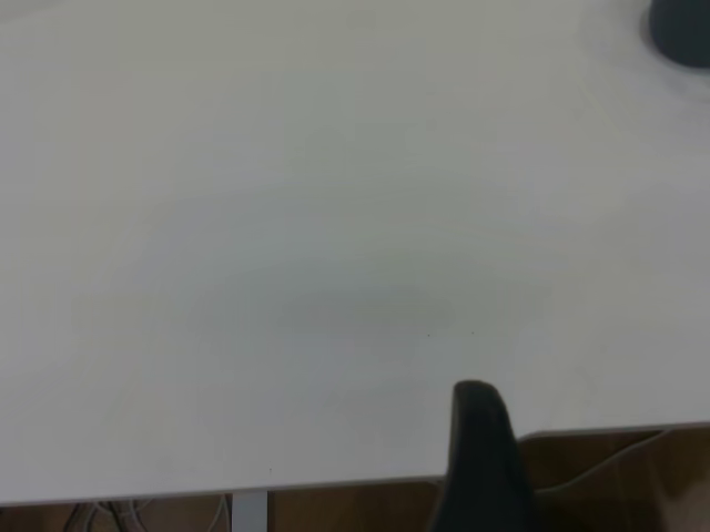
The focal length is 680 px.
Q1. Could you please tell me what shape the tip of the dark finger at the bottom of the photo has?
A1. The tip of the dark finger is rounded.

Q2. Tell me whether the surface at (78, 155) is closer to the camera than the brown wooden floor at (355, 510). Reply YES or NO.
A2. YES

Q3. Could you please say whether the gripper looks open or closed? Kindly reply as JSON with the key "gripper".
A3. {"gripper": "open"}

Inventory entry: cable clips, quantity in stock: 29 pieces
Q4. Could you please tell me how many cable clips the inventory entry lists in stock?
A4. The inventory entry lists 29 pieces in stock.

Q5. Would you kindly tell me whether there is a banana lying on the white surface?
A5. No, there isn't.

